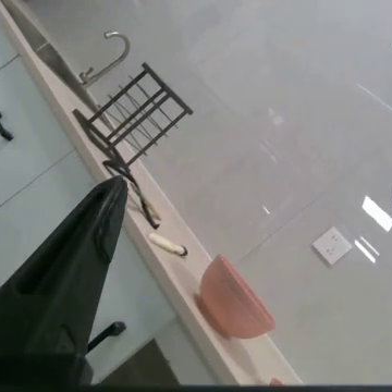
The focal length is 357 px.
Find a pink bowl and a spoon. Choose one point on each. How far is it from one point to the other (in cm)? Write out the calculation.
Pink bowl: at (235, 296), depth ≈ 50.5 cm
Spoon: at (137, 196), depth ≈ 68.5 cm
Gap across the image ≈ 23.7 cm
Depth gap = 68.5 - 50.5 = 18.0 cm
Total distance = sqrt(gap across the image^2 + depth gap^2) = sqrt(23.7^2 + 18.0^2) = 29.8 cm
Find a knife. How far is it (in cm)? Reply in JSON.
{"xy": [168, 245], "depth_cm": 59.9}
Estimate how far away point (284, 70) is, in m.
1.401
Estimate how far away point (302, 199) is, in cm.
117.3
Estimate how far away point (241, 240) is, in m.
1.174
